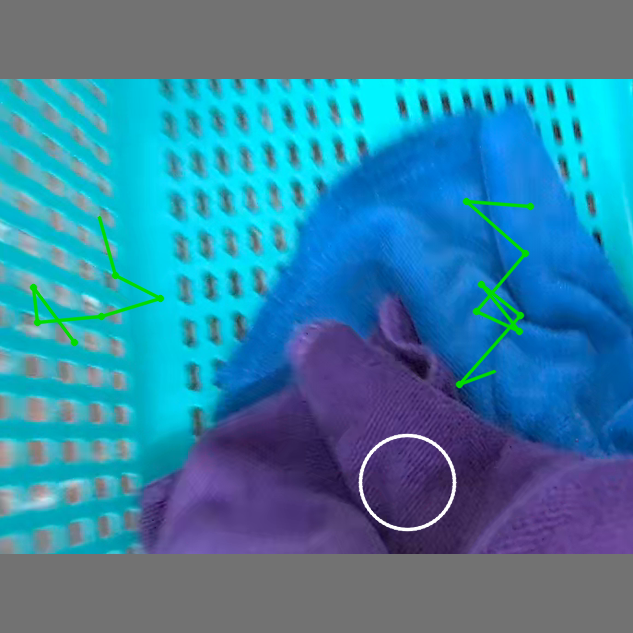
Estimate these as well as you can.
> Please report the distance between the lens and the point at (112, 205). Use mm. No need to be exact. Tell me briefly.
About 229 millimetres from the camera.
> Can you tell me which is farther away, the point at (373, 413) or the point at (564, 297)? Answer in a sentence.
The point at (564, 297) is deeper.
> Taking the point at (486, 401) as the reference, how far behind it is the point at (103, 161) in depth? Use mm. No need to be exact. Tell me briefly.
38 millimetres.
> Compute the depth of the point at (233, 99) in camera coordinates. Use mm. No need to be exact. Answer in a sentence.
It's roughly 253 millimetres from the lens.
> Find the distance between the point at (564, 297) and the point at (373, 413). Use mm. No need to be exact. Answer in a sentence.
I get 93 millimetres.
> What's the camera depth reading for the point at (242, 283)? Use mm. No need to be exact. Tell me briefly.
Roughly 237 millimetres from the viewpoint.
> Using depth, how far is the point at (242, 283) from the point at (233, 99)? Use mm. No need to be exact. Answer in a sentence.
It's about 69 millimetres.
